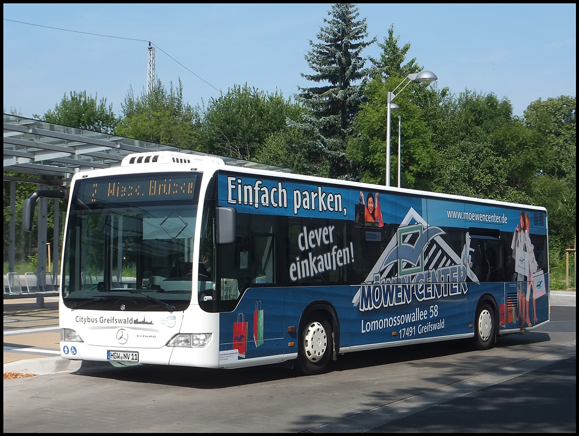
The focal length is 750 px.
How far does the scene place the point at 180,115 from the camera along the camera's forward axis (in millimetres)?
72875

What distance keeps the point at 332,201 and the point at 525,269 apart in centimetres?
698

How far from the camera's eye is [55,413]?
8.05 m

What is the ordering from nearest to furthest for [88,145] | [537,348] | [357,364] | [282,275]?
[282,275] < [357,364] < [537,348] < [88,145]

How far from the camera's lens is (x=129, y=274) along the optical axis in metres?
10.0

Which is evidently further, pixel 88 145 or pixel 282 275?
pixel 88 145

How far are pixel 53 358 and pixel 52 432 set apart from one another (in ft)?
15.0

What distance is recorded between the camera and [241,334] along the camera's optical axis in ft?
32.8

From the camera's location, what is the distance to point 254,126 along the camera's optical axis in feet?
209

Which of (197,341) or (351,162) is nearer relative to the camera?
(197,341)

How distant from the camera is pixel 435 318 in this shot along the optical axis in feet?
46.5

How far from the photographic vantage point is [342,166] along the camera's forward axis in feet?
148

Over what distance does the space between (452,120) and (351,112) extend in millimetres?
20356

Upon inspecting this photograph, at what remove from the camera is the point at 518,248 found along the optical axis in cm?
1675

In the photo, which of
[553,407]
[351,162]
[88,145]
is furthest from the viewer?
[351,162]

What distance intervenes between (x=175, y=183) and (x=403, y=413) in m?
4.16

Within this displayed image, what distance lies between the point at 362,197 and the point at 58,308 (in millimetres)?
14220

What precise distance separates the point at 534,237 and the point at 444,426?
10.9m

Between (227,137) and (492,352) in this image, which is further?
(227,137)

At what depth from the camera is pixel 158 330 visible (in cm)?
965

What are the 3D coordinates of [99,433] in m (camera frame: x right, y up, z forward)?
(-1.76, -1.99, 6.94)

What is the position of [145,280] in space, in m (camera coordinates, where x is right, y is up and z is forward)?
(-1.89, -0.82, 9.88)

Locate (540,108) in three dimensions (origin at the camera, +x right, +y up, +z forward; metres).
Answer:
(25.15, 10.92, 75.25)
